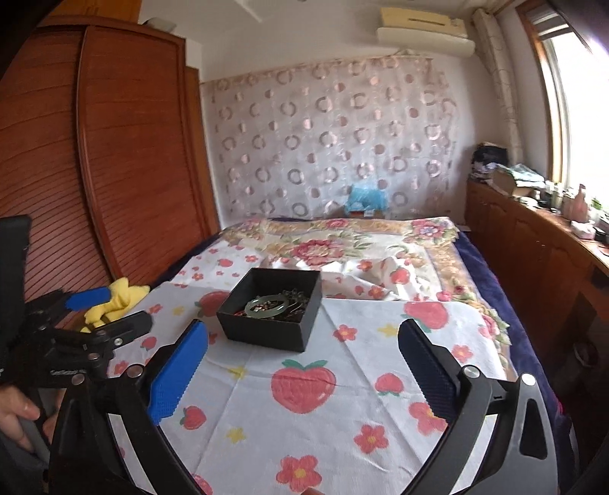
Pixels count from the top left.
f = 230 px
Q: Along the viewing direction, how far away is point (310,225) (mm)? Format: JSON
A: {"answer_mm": 1452}
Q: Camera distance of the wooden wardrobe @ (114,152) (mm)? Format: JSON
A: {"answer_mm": 680}
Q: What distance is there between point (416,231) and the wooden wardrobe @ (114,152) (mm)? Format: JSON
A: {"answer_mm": 1575}
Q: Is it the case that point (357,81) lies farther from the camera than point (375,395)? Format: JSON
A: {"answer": true}
